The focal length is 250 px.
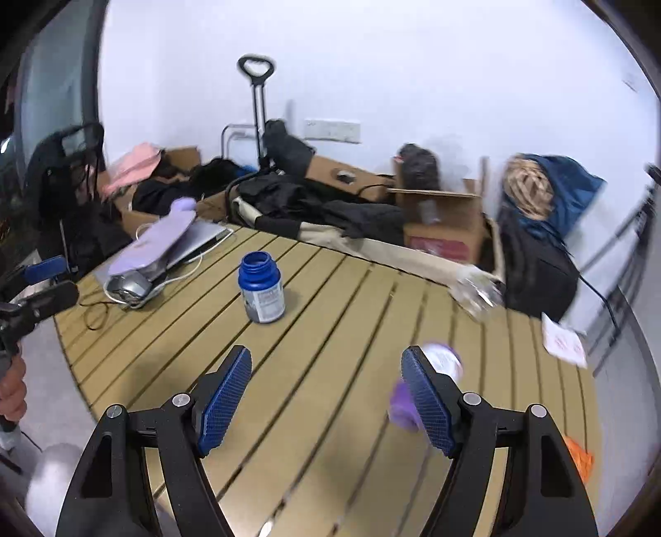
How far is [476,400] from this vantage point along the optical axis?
73mm

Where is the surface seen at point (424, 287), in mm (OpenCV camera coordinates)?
(187, 14, 456)

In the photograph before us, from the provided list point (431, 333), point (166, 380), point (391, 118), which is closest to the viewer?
point (166, 380)

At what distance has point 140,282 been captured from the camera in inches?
14.39

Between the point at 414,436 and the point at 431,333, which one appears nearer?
the point at 414,436

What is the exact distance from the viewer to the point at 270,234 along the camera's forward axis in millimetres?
597

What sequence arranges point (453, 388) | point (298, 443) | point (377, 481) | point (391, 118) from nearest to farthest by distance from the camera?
point (453, 388), point (377, 481), point (298, 443), point (391, 118)

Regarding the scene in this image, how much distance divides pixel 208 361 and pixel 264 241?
13.02 inches

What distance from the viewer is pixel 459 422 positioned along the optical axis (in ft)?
0.224

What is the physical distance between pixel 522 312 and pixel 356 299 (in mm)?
346

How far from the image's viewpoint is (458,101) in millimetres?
626

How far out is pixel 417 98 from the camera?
0.690m

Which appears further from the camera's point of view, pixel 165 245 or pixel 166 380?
pixel 165 245

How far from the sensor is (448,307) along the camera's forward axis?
1.351ft

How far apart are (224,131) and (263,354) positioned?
123.1 cm

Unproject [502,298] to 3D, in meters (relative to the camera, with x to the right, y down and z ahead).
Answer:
(0.353, 0.036, 0.419)

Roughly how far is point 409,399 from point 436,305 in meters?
0.234

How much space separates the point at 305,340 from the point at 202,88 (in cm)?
144.3

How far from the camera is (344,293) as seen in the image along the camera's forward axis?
439 mm

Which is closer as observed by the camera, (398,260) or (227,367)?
(227,367)

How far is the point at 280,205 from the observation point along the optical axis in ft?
2.118

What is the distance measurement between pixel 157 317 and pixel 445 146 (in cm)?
91.5

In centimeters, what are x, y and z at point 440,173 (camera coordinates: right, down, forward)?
(38.0, -35.5, 72.9)
